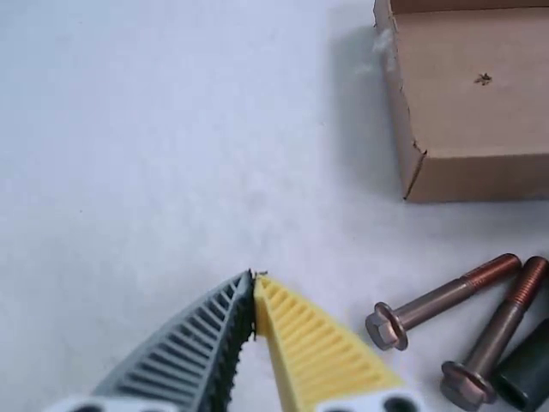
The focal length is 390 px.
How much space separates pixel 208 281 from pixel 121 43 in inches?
8.46

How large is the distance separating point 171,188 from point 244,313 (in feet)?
0.41

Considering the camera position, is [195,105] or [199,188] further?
[195,105]

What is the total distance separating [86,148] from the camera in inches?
9.74

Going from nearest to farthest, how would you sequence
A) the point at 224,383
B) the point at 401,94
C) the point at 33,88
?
the point at 224,383 < the point at 401,94 < the point at 33,88

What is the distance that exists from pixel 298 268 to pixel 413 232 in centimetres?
6.1

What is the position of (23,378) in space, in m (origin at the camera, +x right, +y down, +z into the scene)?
(-0.115, 0.079, 0.176)

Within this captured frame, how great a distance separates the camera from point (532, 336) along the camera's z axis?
0.505ft

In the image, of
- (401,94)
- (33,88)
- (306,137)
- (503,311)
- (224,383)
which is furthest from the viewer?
(33,88)

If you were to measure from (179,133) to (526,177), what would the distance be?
19.1cm

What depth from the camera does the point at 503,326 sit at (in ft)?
0.52

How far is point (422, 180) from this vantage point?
183mm

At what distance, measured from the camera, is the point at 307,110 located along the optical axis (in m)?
0.24

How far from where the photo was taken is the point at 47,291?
0.651 ft

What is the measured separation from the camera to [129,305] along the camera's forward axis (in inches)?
7.48

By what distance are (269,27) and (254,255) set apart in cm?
18.6

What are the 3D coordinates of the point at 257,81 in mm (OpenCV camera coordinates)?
(-12, -86, 264)

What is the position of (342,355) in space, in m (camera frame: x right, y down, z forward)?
(0.016, 0.036, 0.094)

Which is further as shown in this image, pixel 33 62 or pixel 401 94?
pixel 33 62

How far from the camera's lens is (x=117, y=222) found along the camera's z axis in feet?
0.71

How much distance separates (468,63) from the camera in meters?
0.25

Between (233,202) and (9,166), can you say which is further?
(9,166)

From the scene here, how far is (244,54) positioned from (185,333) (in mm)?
228
